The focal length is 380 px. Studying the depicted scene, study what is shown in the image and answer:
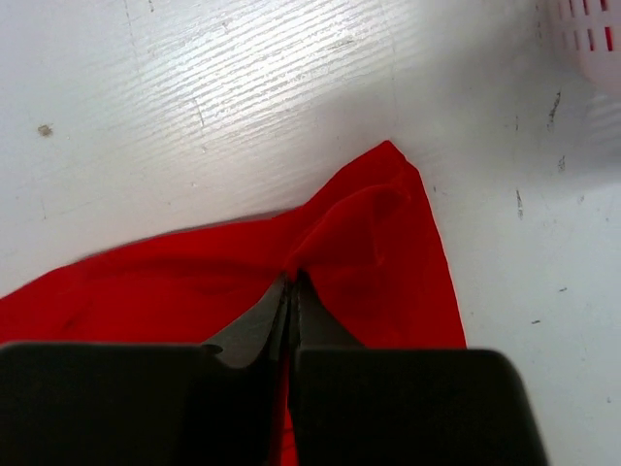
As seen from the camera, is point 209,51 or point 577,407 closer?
point 209,51

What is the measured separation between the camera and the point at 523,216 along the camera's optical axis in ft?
0.60

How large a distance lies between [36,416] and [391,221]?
161mm

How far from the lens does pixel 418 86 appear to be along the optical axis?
16.5cm

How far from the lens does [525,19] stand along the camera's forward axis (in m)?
0.15

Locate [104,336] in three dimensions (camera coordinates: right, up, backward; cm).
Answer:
(-11.5, -5.4, -21.1)

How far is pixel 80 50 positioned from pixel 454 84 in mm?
165

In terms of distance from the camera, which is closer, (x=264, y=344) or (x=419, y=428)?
(x=419, y=428)

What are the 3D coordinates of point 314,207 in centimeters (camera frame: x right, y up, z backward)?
(0.2, 1.5, -18.1)

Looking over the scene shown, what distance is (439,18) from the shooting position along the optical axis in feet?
0.51

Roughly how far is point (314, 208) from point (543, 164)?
108 millimetres

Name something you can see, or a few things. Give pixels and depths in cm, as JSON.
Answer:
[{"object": "cloth", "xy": [374, 243], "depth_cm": 17.3}]

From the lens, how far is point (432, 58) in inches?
6.33

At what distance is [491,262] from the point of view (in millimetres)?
193

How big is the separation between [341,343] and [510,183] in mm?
140

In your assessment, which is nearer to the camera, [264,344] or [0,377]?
[0,377]

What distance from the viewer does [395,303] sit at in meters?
0.19

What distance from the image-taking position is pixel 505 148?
173 mm
